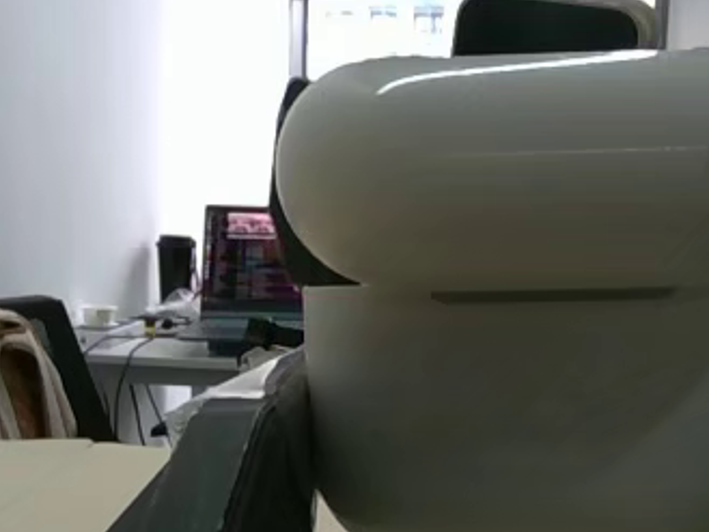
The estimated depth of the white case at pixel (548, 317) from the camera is 8 cm.
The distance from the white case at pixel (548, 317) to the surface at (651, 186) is 2 cm.
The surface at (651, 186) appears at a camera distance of 7 cm.
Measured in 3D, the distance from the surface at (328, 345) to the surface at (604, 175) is 4 cm.
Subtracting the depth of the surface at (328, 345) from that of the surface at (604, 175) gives -2 cm.
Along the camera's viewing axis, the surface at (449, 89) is 8 cm out.
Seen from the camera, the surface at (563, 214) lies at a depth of 7 cm.
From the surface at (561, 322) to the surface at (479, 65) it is 3 cm.
